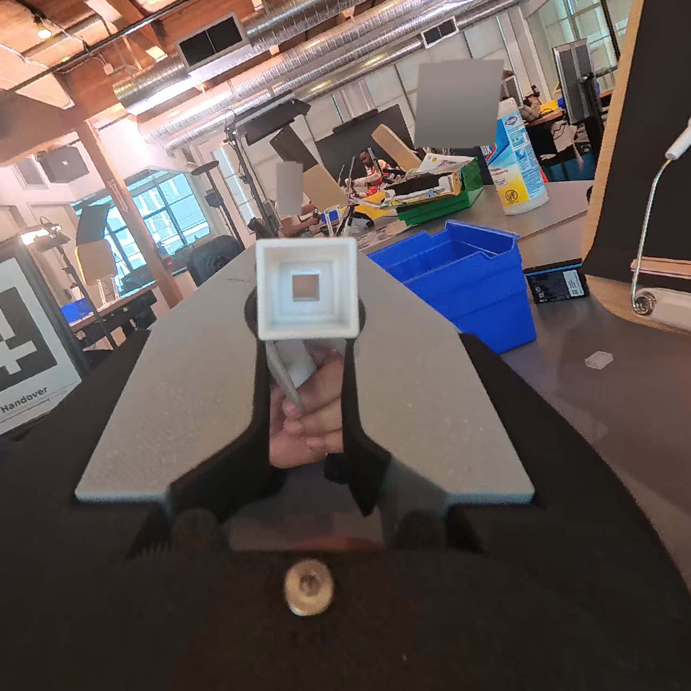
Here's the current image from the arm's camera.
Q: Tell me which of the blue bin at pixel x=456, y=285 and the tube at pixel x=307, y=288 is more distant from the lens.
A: The blue bin.
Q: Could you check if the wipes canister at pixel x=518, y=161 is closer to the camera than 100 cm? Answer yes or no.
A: Yes.
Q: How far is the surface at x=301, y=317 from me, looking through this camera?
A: About 9.8 cm.
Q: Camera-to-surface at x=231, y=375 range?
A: About 8.3 cm.
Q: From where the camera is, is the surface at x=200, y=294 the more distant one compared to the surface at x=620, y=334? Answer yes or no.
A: No.
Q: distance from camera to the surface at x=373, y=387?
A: About 8.4 cm.
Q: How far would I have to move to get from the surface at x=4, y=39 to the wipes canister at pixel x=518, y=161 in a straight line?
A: About 488.4 cm.
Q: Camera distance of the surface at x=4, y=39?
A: About 331.9 cm.
